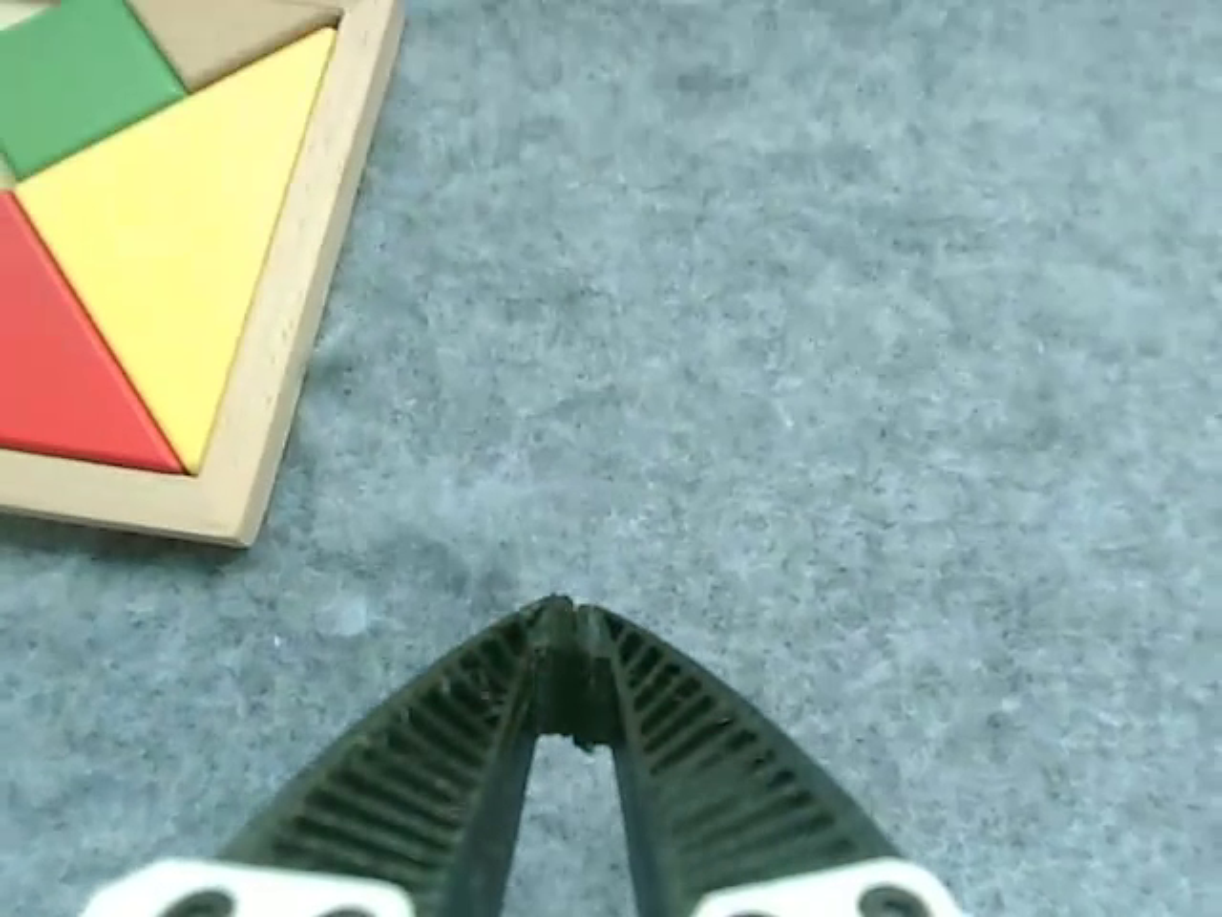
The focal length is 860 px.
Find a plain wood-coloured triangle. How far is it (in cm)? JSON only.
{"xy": [210, 39], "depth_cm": 17.3}
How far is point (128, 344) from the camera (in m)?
0.153
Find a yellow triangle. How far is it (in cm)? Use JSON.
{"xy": [155, 220], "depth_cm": 16.0}
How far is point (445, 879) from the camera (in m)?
0.077
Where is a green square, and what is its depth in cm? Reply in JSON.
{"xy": [83, 67], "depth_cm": 16.8}
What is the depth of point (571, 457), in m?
0.160
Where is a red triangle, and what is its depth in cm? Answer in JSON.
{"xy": [69, 405], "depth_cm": 14.9}
